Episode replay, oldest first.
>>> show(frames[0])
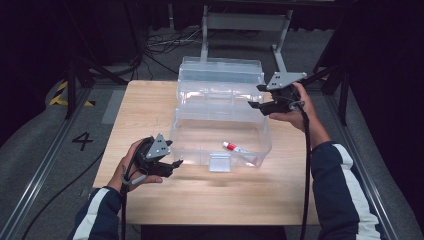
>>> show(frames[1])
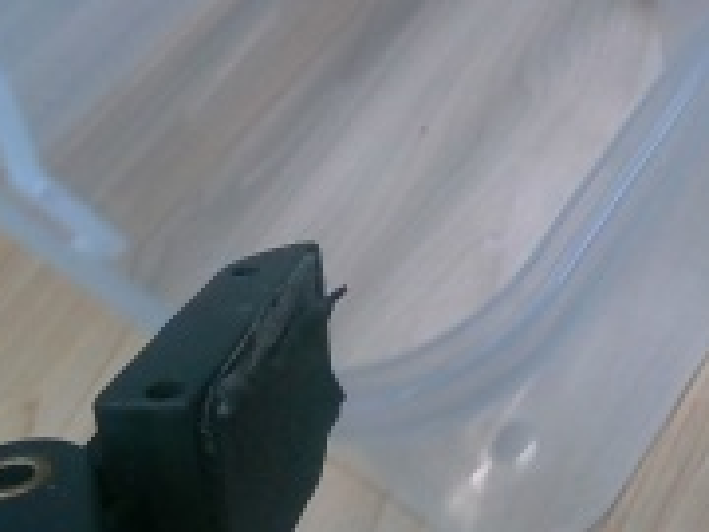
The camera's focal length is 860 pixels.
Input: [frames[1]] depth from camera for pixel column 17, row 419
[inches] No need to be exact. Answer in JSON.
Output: {"estimate_in": 11}
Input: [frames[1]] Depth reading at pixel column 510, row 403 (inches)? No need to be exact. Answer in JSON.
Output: {"estimate_in": 8}
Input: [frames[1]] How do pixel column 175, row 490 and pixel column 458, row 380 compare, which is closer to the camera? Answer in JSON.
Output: {"estimate": "pixel column 175, row 490"}
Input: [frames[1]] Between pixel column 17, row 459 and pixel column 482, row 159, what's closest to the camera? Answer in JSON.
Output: {"estimate": "pixel column 17, row 459"}
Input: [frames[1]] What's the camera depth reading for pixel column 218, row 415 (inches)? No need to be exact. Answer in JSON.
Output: {"estimate_in": 3}
